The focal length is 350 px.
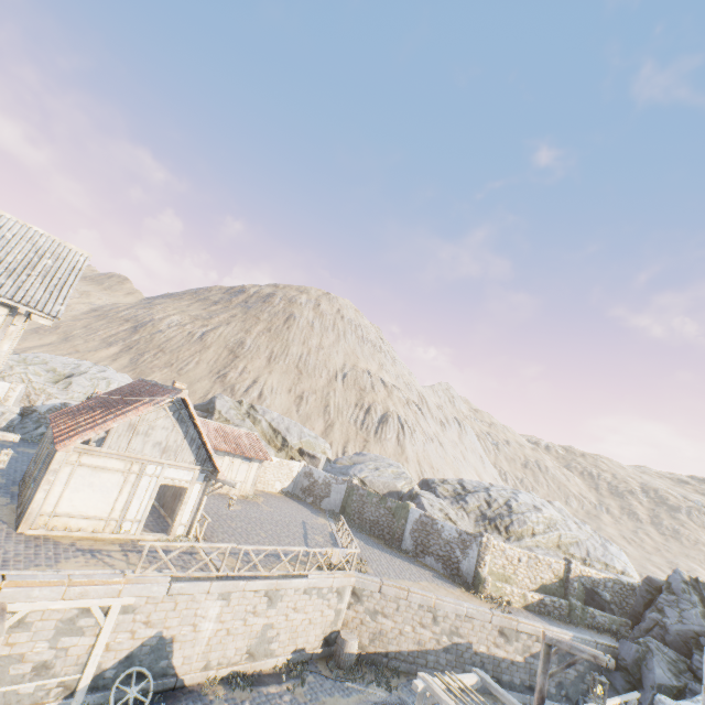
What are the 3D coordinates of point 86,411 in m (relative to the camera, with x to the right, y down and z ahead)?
(-11.97, 2.65, 15.86)

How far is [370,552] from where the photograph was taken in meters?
22.4

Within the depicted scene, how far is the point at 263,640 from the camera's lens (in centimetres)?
1404

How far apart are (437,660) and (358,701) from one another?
5252mm

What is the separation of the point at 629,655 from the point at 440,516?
1226 centimetres

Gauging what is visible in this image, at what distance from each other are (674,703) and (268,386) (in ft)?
188

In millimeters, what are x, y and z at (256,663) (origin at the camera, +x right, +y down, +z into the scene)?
(-3747, 12097, 13703)

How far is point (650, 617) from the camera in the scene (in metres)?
18.8

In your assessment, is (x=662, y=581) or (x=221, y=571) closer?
(x=221, y=571)

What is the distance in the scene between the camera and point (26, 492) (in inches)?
525

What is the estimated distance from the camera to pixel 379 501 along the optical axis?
92.5ft

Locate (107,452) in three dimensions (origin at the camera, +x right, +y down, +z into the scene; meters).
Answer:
(-9.26, 3.77, 13.32)

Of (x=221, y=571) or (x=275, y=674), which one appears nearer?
(x=221, y=571)

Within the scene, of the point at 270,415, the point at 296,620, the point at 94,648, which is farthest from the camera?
the point at 270,415

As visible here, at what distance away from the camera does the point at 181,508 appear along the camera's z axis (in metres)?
15.2

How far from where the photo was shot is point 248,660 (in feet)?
44.6

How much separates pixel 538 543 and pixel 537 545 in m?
0.30

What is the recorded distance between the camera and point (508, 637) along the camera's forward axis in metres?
17.9

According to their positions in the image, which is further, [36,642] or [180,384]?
[180,384]

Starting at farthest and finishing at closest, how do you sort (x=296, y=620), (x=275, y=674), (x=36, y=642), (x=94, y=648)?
(x=296, y=620) > (x=275, y=674) > (x=94, y=648) > (x=36, y=642)

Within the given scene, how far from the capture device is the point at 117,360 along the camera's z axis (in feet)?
201

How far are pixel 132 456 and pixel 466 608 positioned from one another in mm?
17322

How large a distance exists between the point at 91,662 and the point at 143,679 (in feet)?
6.41
